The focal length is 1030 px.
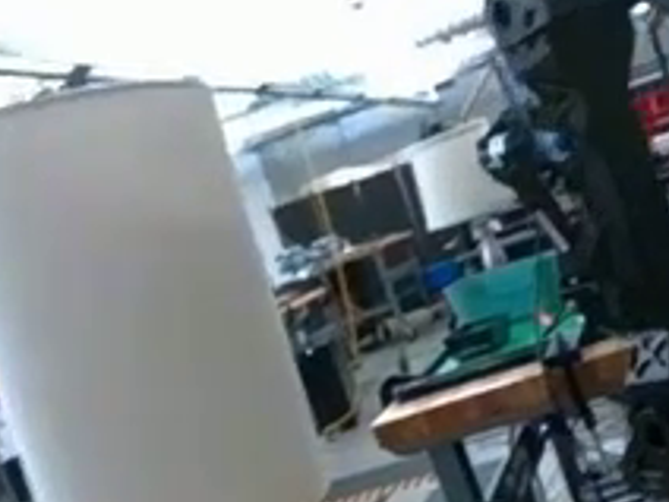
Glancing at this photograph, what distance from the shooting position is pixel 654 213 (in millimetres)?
603

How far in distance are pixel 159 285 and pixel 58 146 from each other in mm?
81

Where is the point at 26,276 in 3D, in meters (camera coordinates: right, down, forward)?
(-0.146, 0.015, 0.558)

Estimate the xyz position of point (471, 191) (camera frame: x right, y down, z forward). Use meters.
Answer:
(0.333, -0.144, 2.476)

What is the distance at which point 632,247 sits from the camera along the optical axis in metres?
0.60

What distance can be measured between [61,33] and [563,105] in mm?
4767

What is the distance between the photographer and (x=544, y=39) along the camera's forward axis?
23.14 inches

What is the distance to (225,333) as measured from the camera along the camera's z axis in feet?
1.91

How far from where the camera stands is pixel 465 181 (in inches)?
97.59

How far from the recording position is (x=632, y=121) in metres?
0.60

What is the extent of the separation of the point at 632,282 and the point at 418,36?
4.72 metres

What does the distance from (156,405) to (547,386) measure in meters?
1.18

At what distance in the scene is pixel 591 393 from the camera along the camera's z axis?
164.0cm

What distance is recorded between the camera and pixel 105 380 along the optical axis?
0.56 m

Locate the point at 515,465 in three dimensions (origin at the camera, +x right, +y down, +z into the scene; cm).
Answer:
(39.3, 46.5, 218.5)

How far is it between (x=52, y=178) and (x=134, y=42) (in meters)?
4.81

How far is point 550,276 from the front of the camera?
2133 mm
